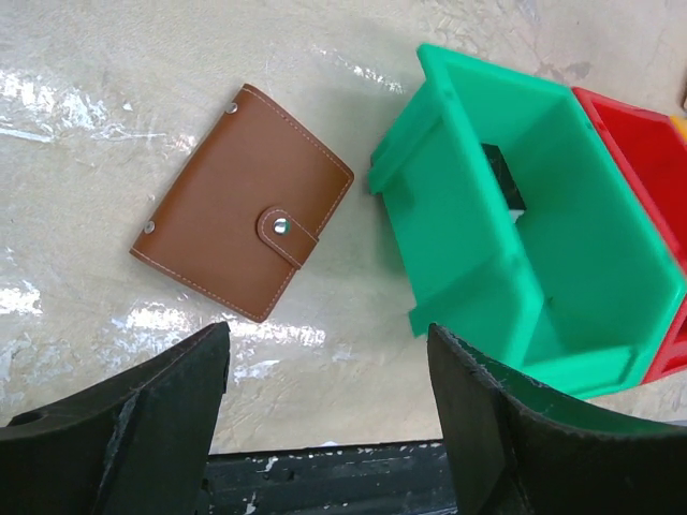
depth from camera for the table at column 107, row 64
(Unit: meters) 0.192 m
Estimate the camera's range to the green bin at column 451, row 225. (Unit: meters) 0.205 m
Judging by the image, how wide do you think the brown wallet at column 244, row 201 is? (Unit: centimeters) 8.1 cm
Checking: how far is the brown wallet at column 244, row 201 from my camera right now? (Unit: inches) 8.5 in
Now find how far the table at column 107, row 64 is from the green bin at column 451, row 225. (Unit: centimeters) 17.9 cm
